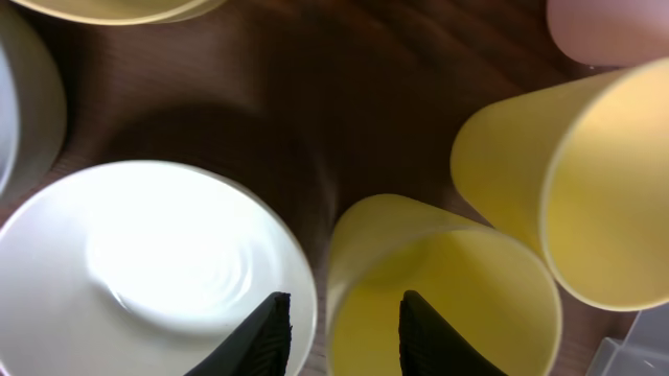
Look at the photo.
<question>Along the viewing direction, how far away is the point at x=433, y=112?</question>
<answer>The estimated depth of the point at x=433, y=112 from the camera is 17.2 cm.</answer>
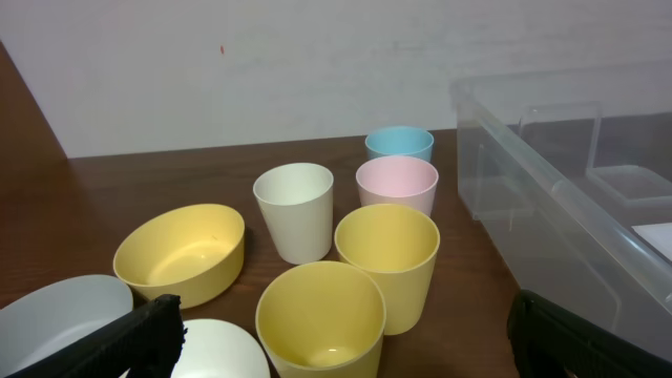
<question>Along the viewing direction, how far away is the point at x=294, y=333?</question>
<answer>The estimated depth of the point at x=294, y=333 from the camera is 23.9 cm.</answer>
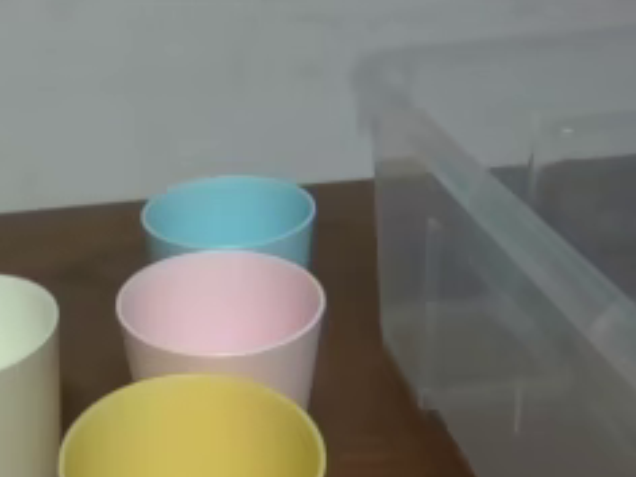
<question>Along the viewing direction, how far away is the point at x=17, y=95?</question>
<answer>The estimated depth of the point at x=17, y=95 from the camera is 55.9 cm.</answer>
